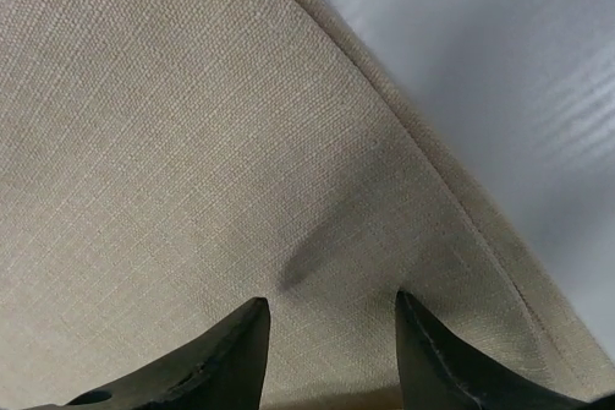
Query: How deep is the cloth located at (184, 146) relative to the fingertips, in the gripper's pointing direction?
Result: About 1.1 inches.
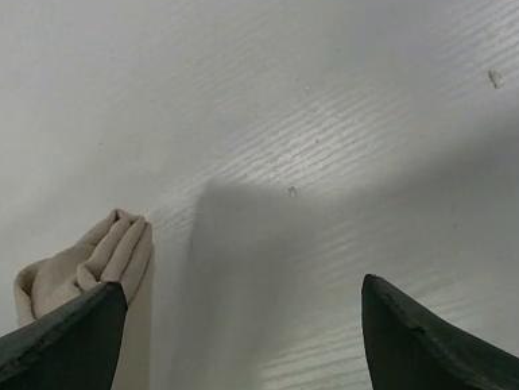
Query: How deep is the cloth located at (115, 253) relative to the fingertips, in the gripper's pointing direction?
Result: About 1.8 inches.
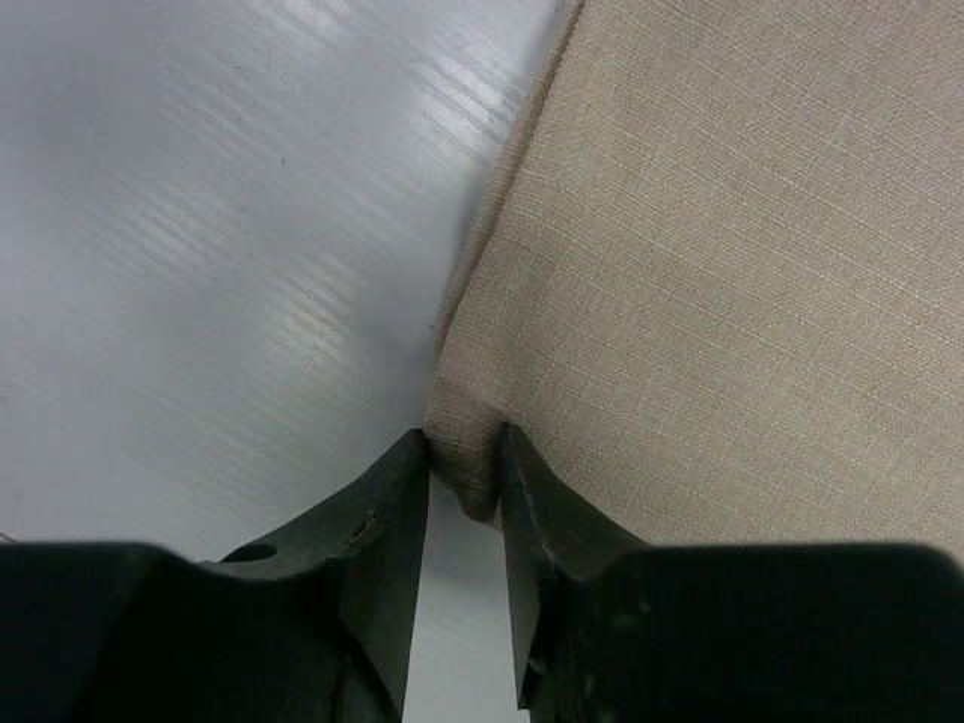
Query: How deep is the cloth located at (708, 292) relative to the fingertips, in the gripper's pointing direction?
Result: About 0.9 inches.
